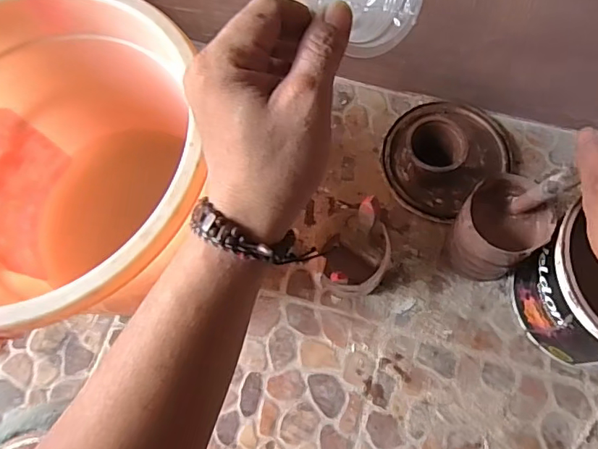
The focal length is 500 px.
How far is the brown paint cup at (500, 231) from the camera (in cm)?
57.4
